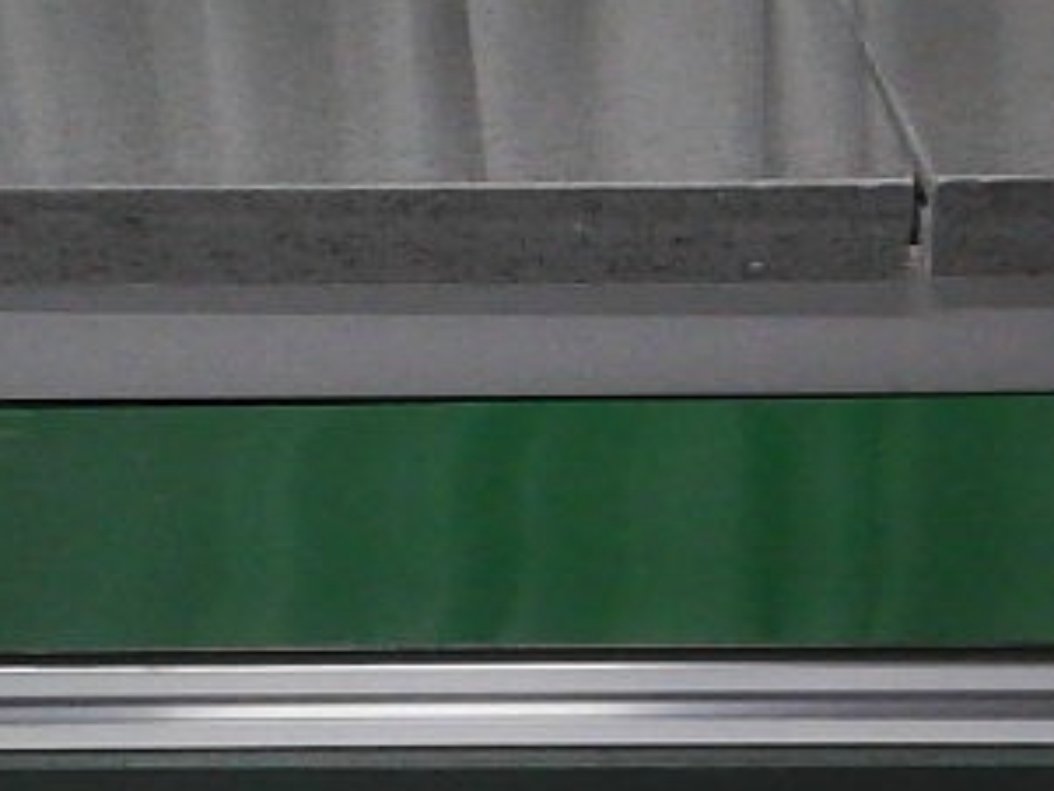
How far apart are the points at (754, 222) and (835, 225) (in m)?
0.030
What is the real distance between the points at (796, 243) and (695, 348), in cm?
6.6
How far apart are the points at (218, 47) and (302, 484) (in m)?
0.924
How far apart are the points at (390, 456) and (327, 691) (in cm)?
10.9
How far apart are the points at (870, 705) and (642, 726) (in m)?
0.049
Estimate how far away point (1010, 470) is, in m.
0.442
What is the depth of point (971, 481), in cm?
43.6
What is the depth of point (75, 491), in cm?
44.0
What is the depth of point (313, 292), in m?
0.677
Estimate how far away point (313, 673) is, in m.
0.366
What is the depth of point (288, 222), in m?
0.649
